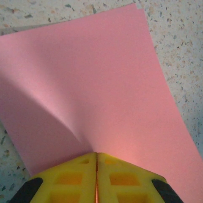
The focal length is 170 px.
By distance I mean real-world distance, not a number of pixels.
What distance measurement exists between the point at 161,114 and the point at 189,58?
0.05 metres

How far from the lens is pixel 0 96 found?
67mm

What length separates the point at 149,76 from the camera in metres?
0.11

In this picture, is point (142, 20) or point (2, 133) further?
point (142, 20)

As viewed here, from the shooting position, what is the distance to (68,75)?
82 millimetres

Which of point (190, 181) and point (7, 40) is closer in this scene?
point (7, 40)

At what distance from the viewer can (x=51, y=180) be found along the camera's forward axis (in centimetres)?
6.2

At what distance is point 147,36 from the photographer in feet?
0.36

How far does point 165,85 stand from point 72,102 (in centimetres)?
7.2

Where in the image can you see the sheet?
(85, 85)

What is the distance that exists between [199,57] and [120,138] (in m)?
0.10

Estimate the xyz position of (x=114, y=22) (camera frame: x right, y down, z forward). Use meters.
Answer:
(0.008, -0.046, 0.095)

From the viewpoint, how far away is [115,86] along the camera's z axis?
0.319 ft

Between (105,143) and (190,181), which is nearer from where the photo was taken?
(105,143)

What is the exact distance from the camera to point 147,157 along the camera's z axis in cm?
11.5

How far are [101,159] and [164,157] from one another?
6.7 centimetres

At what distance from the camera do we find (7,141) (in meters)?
0.07

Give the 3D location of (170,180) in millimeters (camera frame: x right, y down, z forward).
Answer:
(54, 62, 130)
